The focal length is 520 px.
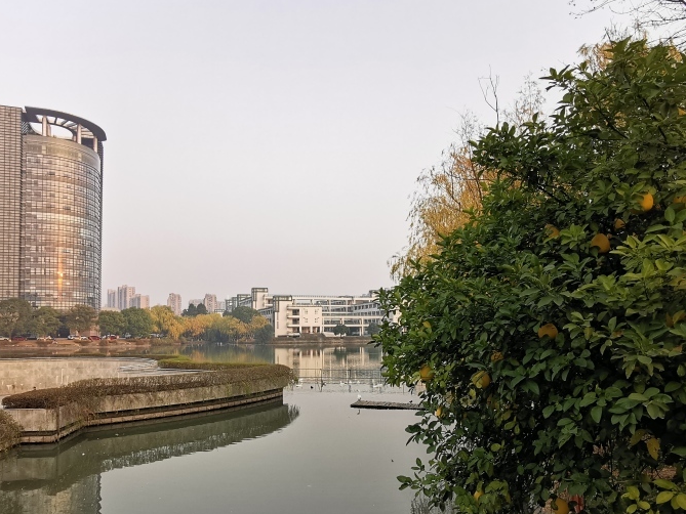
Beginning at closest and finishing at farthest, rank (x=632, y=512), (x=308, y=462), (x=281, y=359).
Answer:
1. (x=632, y=512)
2. (x=308, y=462)
3. (x=281, y=359)

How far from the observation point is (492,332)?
2.88 meters

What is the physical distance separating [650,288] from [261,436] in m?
15.1

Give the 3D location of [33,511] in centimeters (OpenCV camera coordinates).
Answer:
(-565, 465, 881)

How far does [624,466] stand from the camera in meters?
2.49

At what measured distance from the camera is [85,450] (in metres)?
13.8

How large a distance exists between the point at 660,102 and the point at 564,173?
23.3 inches

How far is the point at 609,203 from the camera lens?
2.99m

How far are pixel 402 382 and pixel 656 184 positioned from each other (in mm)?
2151

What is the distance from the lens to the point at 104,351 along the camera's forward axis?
49075mm

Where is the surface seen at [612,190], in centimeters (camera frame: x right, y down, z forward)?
(149, -35, 301)

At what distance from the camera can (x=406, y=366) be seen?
366 cm

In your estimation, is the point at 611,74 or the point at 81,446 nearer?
the point at 611,74

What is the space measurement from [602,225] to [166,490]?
32.1 ft

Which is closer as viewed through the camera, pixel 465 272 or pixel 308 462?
pixel 465 272

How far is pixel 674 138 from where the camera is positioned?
2.92 metres

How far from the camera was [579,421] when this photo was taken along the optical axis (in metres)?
2.53

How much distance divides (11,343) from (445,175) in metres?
56.7

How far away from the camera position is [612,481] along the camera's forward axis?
8.91 ft

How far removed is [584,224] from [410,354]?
4.48 feet

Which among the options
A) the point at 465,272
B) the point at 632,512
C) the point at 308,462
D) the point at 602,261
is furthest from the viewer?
the point at 308,462

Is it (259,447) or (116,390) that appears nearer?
(259,447)

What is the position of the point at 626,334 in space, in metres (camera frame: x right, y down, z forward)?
(1.19, 0.34, 2.23)
